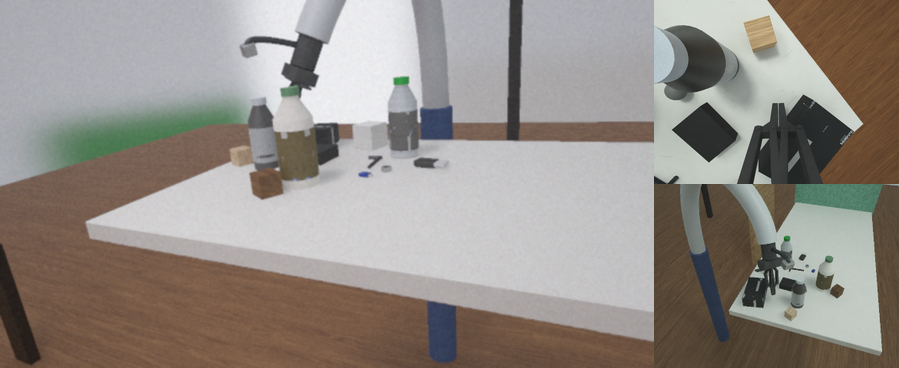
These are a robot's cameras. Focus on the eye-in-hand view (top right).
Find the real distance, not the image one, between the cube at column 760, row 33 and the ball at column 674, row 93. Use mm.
137 mm

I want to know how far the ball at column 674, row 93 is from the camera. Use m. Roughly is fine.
0.17 m

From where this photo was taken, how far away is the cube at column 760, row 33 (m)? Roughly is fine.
0.16 m

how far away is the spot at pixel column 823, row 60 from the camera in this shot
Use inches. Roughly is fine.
41 in

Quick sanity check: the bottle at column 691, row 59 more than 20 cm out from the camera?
no

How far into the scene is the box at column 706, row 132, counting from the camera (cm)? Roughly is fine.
18 cm

